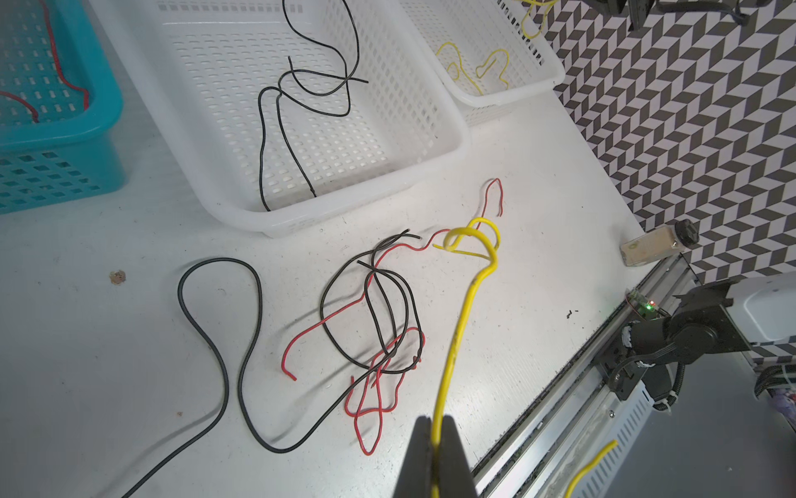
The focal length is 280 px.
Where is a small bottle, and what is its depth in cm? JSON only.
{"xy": [654, 246], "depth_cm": 48.3}
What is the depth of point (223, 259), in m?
0.280
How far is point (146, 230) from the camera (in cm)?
26.8
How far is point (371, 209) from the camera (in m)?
0.378
